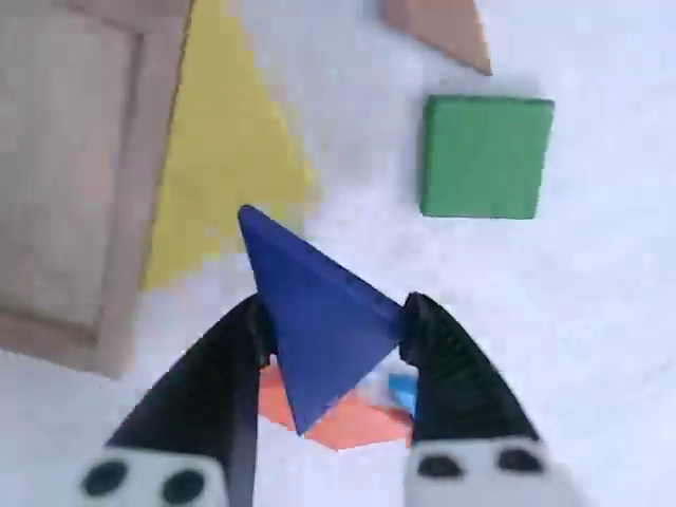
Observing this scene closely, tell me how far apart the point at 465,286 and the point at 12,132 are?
0.152 m

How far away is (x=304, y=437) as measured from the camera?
18.6cm

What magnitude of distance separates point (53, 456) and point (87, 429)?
2.1cm

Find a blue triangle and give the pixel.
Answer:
[317,317]

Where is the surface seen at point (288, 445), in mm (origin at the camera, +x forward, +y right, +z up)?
(187, -24, -75)

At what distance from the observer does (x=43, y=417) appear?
181mm

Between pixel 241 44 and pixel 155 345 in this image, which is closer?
pixel 241 44

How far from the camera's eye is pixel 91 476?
7.4 cm

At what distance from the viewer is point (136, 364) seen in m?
0.173

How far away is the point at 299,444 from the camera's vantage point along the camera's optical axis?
18.7 centimetres

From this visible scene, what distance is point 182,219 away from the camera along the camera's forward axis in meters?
0.158

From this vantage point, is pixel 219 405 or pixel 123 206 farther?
pixel 123 206

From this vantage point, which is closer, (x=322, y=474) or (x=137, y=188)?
(x=137, y=188)

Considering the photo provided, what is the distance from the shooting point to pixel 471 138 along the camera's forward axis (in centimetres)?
14.6

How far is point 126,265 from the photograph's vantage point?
16.0 cm

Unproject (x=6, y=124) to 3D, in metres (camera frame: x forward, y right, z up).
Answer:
(0.144, -0.104, 0.039)

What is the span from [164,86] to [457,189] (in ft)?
0.308

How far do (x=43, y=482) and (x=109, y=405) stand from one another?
0.050 metres
